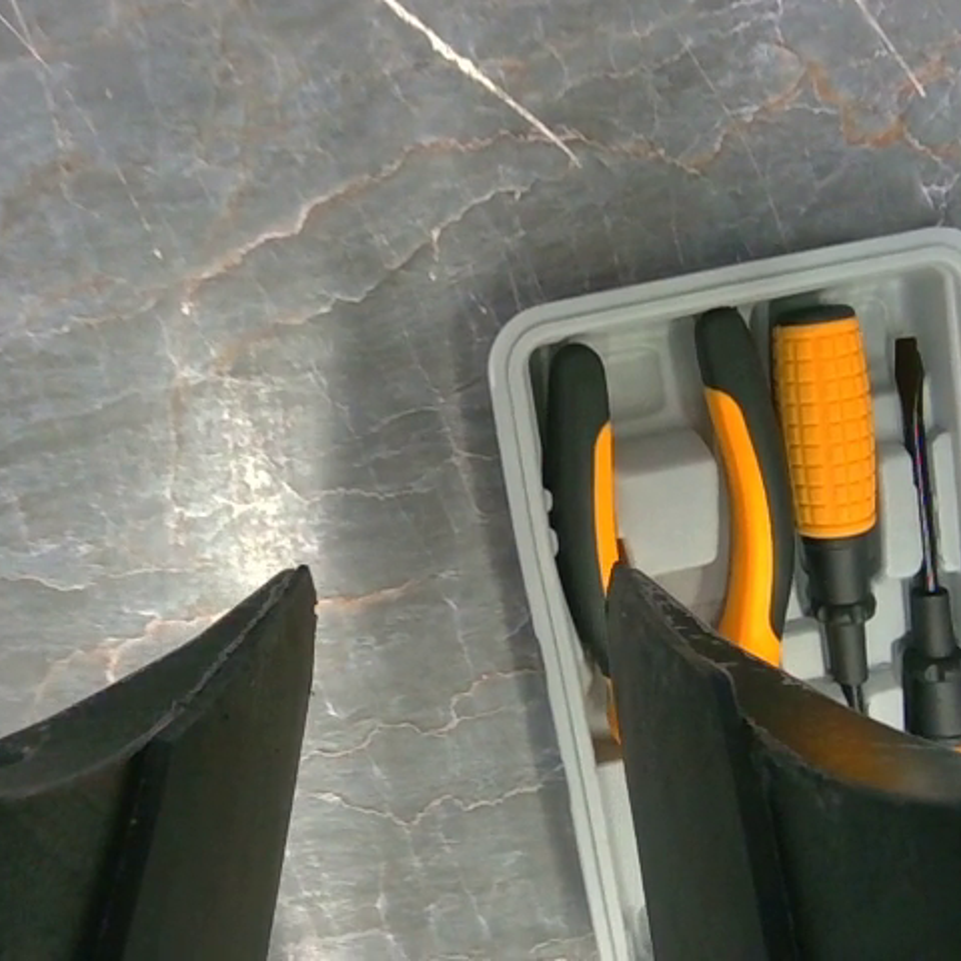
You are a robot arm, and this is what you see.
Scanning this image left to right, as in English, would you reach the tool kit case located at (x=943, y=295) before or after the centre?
After.

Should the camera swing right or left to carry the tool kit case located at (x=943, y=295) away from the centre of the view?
Left.

